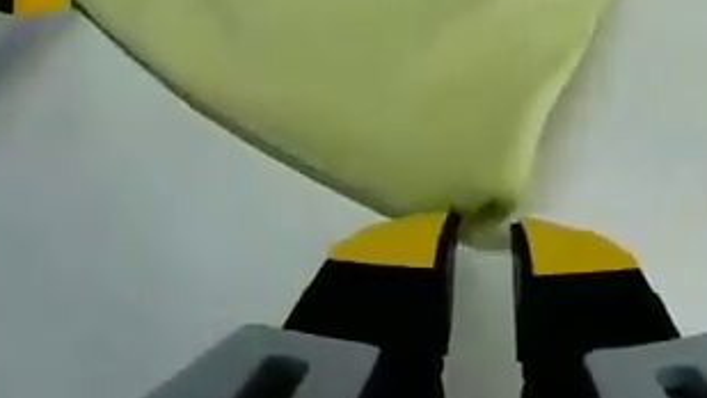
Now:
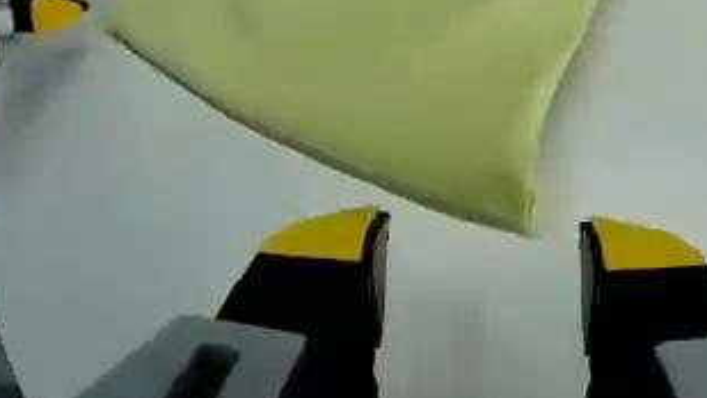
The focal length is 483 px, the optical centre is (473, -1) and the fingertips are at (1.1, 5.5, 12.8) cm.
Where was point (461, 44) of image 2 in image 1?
[451, 47]
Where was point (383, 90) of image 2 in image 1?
[362, 89]
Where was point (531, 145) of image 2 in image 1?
[527, 156]
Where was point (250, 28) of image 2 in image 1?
[227, 16]
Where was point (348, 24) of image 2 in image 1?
[328, 17]
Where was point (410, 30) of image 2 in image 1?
[395, 28]
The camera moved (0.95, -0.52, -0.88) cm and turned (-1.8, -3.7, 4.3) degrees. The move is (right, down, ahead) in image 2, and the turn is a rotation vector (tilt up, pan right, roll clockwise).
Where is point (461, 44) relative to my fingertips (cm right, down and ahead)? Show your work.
Match in image 1: (451, 47)
Lens distortion: small
Without the rotation = (451, 47) rotated by (1.8, 3.7, -4.3) degrees = (485, 32)
Shift in x = 485 − 461 = 24 px
Pixels from centre = 485 − 473 = 12 px
Depth = (focal length × move right − pixels from centre × move ahead) ÷ shift = (483 × 0.95 − 12 × (-0.88)) ÷ 24 = (458.85 − (-10.56)) ÷ 24 = 469.41 ÷ 24 = 19.6 cm
Right of the camera = (x − centre x) × depth ÷ focal length = (461 − 473) × 19.6 ÷ 483 = -0.5 cm
Down from the camera = (y − centre y) × depth ÷ focal length = (44 − (-1)) × 19.6 ÷ 483 = 1.8 cm
From the fingertips = (right, down, depth) − fingertips = (-0.5, 1.8, 19.6) − (1.1, 5.5, 12.8) = (-1.6, -3.7, 6.8) cm
Between the fingers? no
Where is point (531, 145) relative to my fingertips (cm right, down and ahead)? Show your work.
Match in image 1: (527, 156)
Lens distortion: small
Without the rotation = (527, 156) rotated by (1.8, 3.7, -4.3) degrees = (569, 135)
Shift in x = 569 − 531 = 38 px
Pixels from centre = 569 − 473 = 96 px
Depth = (focal length × move right − pixels from centre × move ahead) ÷ shift = (483 × 0.95 − 96 × (-0.88)) ÷ 38 = (458.85 − (-84.48)) ÷ 38 = 543.33 ÷ 38 = 14.3 cm
Right of the camera ≈ 1.8 cm
Down from the camera ≈ 4.5 cm
From the fingertips = (right, down, depth) − fingertips = (1.8, 4.5, 14.3) − (1.1, 5.5, 12.8) = (0.7, -1.0, 1.5) cm
Between the fingers? no
